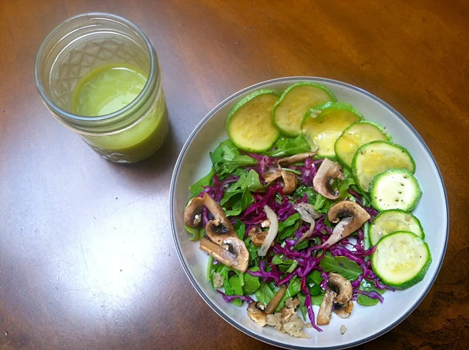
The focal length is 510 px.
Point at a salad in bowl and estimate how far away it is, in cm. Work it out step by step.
Position in the image: (306, 212)
Edges: (261, 89), (345, 331)
Size in pixels = sqrt((345 - 261)^2 + (331 - 89)^2) = 256 px
Physical size ≈ 17.8 cm
Depth = focal length * physical size / size in pixels = 510 * 17.8 / 256 = 35.5 cm
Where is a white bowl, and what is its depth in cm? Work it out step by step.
Position in the image: (361, 315)
Edges: (172, 180), (441, 258)
Size in pixels = sqrt((441 - 172)^2 + (258 - 180)^2) = 280 px
Physical size ≈ 19.0 cm
Depth = focal length * physical size / size in pixels = 510 * 19.0 / 280 = 34.6 cm
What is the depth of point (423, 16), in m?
0.404
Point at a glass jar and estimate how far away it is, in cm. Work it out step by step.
Position in the image: (93, 55)
Edges: (65, 21), (148, 154)
Size in pixels = sqrt((148 - 65)^2 + (154 - 21)^2) = 157 px
Physical size ≈ 10.4 cm
Depth = focal length * physical size / size in pixels = 510 * 10.4 / 157 = 33.8 cm
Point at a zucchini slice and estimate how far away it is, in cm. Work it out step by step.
Position in the image: (253, 121)
Edges: (245, 150), (263, 90)
Size in pixels = sqrt((263 - 245)^2 + (150 - 90)^2) = 63 px
Physical size ≈ 4.5 cm
Depth = focal length * physical size / size in pixels = 510 * 4.5 / 63 = 36.4 cm
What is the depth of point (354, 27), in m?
0.404
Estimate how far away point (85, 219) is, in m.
0.386
